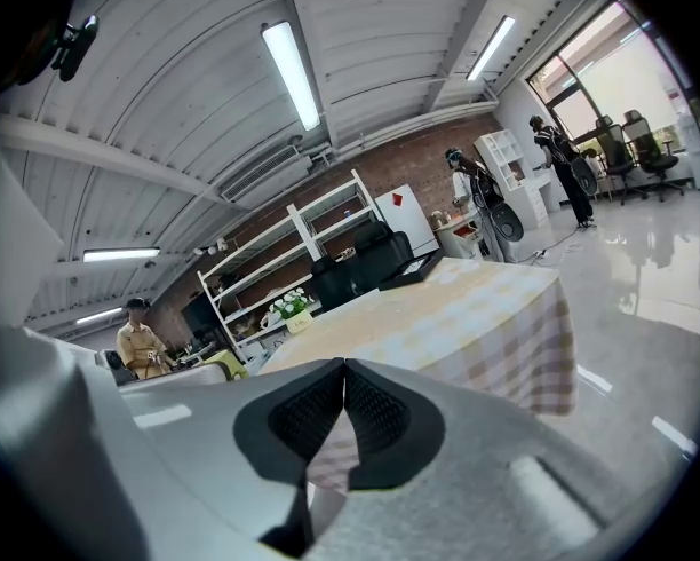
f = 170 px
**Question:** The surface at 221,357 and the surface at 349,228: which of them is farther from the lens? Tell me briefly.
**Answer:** Looks like the surface at 349,228.

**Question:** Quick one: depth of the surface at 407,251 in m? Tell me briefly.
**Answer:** Approximately 1.33 m.

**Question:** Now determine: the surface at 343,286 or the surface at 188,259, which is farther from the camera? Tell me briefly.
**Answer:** Probably the surface at 188,259.

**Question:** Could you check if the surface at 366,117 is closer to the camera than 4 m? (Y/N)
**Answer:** Y

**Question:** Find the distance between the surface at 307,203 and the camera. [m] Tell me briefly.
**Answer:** I'd estimate 2.70 m.

